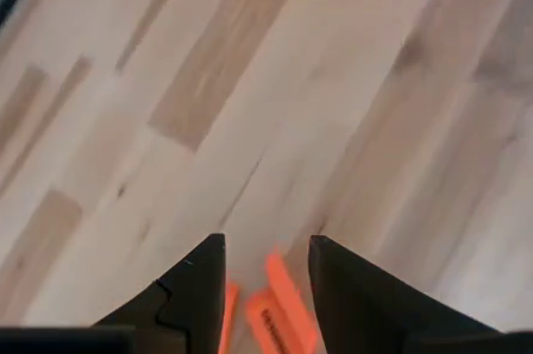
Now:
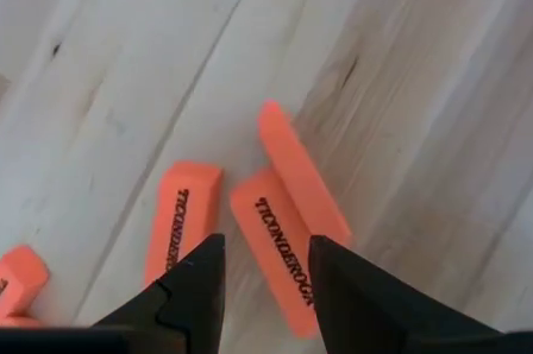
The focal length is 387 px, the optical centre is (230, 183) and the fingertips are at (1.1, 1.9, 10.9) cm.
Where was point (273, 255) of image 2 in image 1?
[271, 350]
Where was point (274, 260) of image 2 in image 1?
[272, 353]
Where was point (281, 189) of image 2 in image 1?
[277, 305]
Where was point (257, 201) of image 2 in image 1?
[261, 311]
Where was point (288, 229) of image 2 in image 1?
[281, 332]
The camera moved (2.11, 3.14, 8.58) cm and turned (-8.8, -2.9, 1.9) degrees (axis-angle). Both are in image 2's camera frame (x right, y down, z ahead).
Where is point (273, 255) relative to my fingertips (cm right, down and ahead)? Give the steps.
Match in image 1: (271, 350)
Lens distortion: small
Corrected for the turn = (271, 350) rotated by (8.8, 2.9, -1.9) degrees = (293, 283)
Parallax in y = 283 - 255 = 28 px
Pixels from centre = 283 - 183 = 100 px
Depth = (focal length × move down - pixels from centre × move ahead) / parallax = (387 × 3.14 - 100 × 8.58) / 28 = (1215.18 - 858) / 28 = 357.18 / 28 = 12.8 cm
Right of the camera = (x - centre x) × depth / focal length = (273 - 230) × 12.8 / 387 = 1.4 cm
Down from the camera = (y - centre y) × depth / focal length = (255 - 183) × 12.8 / 387 = 2.4 cm
Offset = (right, down, depth) - fingertips = (1.4, 2.4, 12.8) - (1.1, 1.9, 10.9) = (0.3, 0.5, 1.9) cm
Is that point where the fingertips would close? no
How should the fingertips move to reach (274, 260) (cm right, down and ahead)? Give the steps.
Match in image 1: (272, 353)
Lens distortion: small, but the parallax is too slight for a reliable depth
Depth by eye ≈ 13.3 cm
Right of the camera = (x - centre x) × depth / focal length = (274 - 230) × 13.3 / 387 = 1.5 cm
Down from the camera = (y - centre y) × depth / focal length = (260 - 183) × 13.3 / 387 = 2.6 cm
Offset = (right, down, depth) - fingertips = (1.5, 2.6, 13.3) - (1.1, 1.9, 10.9) = (0.4, 0.7, 2.4) cm
Is that point where the fingertips would close? no
